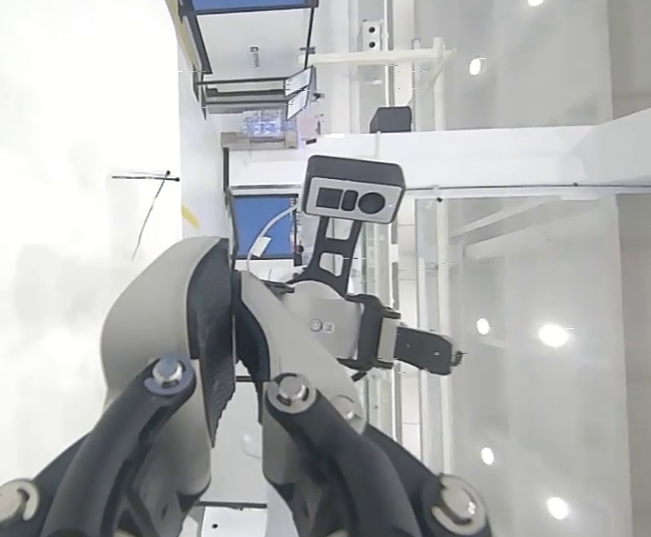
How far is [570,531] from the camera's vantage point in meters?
4.484

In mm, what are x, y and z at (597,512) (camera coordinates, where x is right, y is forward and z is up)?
(2235, 4309, -2072)

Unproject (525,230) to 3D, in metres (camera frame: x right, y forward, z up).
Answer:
(2.058, 5.332, 0.408)

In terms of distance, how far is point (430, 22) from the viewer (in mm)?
6291

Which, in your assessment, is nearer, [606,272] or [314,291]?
[314,291]

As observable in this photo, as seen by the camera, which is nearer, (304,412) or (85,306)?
(304,412)

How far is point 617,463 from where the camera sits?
4216mm

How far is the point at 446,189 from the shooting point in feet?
15.837

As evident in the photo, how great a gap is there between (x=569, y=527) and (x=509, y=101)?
425.2 cm

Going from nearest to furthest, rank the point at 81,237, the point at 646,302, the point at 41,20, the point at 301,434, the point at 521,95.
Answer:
the point at 301,434, the point at 41,20, the point at 81,237, the point at 646,302, the point at 521,95

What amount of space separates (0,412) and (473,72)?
646.9cm

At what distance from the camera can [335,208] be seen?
318 mm

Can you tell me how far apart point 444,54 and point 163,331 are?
6501 mm

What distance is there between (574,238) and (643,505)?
2337 mm

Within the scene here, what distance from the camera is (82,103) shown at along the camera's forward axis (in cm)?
34.2

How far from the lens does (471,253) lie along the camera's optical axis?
5.973m

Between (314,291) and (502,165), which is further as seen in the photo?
(502,165)

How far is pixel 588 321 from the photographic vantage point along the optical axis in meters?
4.602

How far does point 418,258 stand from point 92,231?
5942 millimetres

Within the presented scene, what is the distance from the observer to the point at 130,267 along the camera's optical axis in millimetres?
454

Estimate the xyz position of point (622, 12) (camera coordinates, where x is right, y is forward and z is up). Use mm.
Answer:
(2704, 4872, 2419)

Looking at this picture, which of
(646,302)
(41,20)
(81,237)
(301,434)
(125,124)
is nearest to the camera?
(301,434)

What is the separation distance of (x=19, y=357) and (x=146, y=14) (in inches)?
17.85
